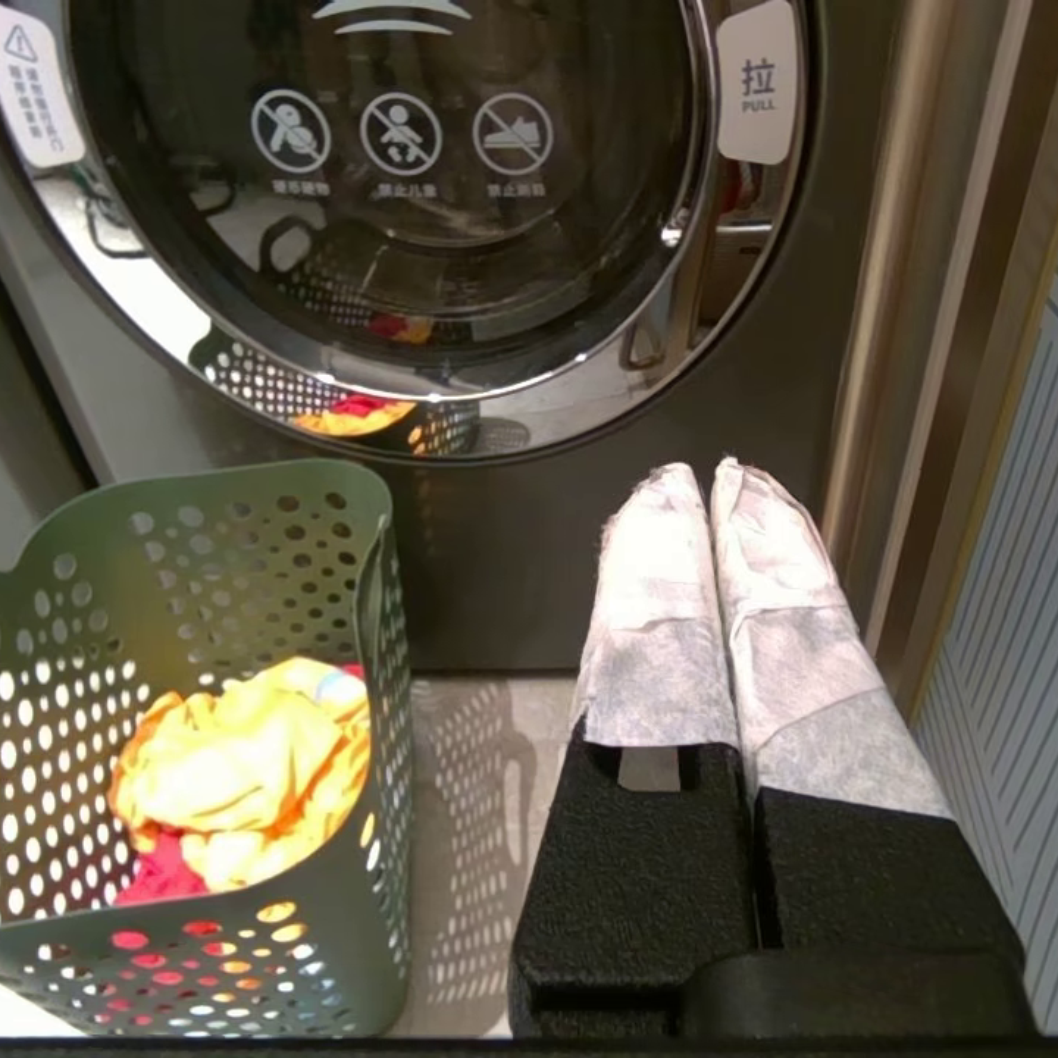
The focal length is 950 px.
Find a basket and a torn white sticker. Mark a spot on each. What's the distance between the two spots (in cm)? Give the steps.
Basket: pixel (190, 578), depth ≈ 78.1 cm
Torn white sticker: pixel (758, 53), depth ≈ 55.9 cm
Offset in the image plane ≈ 54.4 cm
Depth offset = 78.1 - 55.9 = 22.2 cm
Straight-line distance = √(offset in the image plane² + depth offset²) = √(54.4² + 22.2²) = 58.8 cm
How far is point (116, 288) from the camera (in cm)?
66.3
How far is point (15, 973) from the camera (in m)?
0.51
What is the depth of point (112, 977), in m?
0.52
